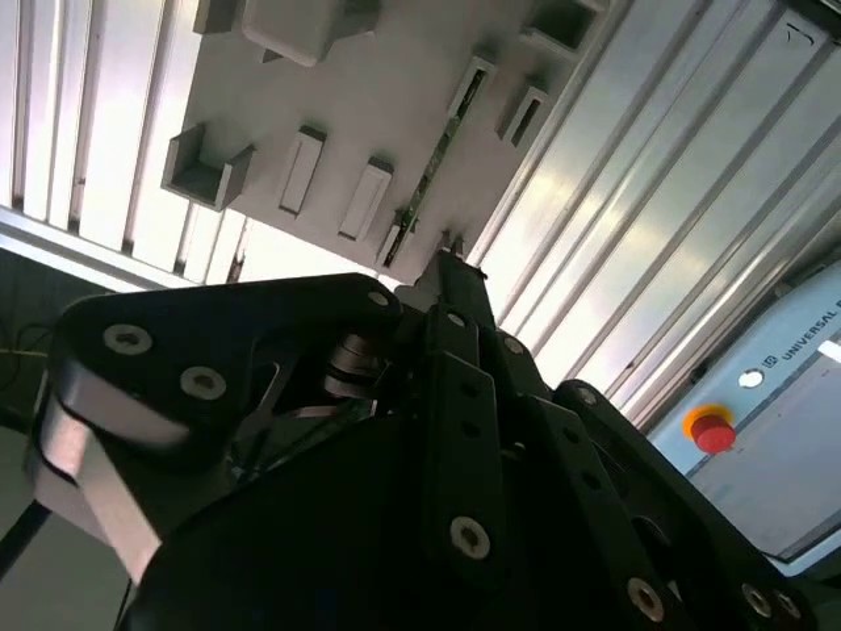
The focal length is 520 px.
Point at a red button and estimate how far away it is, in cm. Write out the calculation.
Pixel: (714, 434)
Edge pixels: (697, 419), (727, 449)
Size in the image = √((727 − 697)² + (449 − 419)²) = 42 px
Real size ≈ 3.0 cm
Distance from the camera = focal length × real size ÷ size in the image = 520 × 3.0 ÷ 42 = 37.1 cm
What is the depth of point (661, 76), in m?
0.31
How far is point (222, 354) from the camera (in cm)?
8.1
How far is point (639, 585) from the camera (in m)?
0.07
